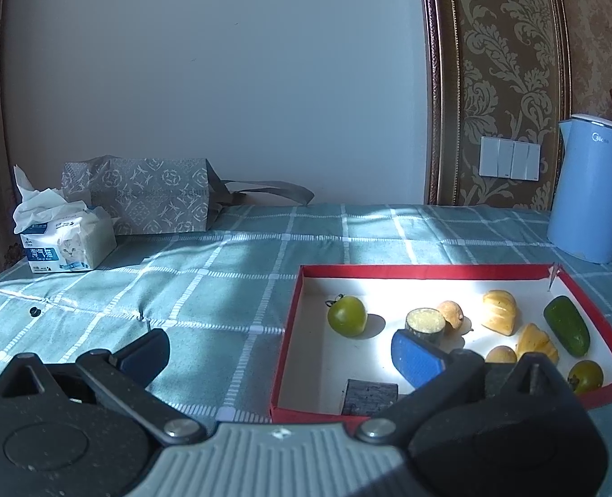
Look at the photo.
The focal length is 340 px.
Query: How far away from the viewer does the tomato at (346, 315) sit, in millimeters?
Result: 279 mm
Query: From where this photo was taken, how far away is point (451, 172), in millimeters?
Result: 664 mm
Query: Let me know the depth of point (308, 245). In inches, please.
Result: 18.7 in
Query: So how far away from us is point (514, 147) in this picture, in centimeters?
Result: 63.2 cm
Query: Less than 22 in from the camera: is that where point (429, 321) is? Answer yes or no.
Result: yes
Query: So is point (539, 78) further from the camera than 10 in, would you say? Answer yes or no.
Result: yes
